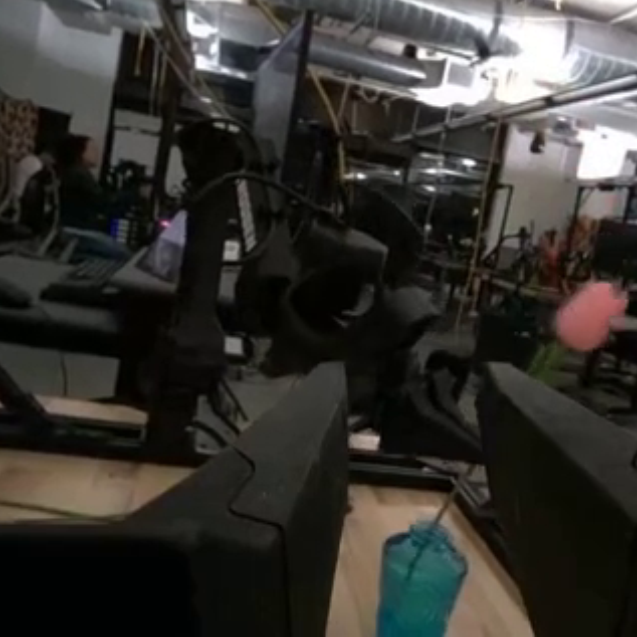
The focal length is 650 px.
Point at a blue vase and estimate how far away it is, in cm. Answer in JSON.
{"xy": [425, 565], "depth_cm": 50.1}
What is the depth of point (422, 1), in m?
4.52
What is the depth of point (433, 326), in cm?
55.4
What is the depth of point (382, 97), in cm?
589.5
